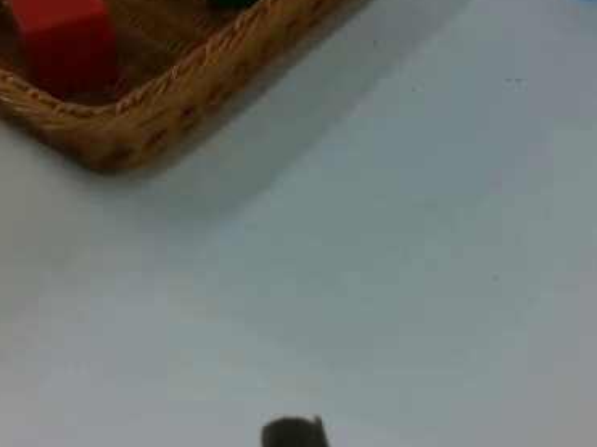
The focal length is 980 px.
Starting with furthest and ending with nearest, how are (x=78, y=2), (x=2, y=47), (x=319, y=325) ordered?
(x=2, y=47), (x=78, y=2), (x=319, y=325)

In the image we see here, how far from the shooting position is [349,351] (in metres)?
0.46

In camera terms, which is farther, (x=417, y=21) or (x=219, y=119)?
(x=417, y=21)

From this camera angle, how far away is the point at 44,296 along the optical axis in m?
0.48

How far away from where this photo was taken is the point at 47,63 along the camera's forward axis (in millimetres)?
536

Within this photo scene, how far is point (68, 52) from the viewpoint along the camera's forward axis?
0.54 meters

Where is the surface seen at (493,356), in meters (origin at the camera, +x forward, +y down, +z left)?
(0.457, 0.061, -0.088)

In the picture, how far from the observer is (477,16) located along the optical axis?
618 mm

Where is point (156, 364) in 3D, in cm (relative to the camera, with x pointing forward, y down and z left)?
(45.4, 6.6, 6.6)

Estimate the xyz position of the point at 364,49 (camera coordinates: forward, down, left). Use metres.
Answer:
(0.601, -0.106, -0.040)

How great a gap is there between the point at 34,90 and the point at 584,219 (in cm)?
28.4

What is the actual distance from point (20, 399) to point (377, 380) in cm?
16.3

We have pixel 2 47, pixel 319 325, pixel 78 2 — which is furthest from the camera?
pixel 2 47

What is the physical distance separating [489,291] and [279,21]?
0.608 feet

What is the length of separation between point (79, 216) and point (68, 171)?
0.116ft

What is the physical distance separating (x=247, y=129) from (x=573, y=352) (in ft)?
0.70

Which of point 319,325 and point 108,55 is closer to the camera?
point 319,325

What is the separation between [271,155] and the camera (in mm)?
543

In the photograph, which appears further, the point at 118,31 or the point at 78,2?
the point at 118,31

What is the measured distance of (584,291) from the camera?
48.1cm

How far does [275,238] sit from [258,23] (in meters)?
0.12

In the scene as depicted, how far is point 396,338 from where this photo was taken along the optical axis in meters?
0.46

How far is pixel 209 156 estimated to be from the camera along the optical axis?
543 mm
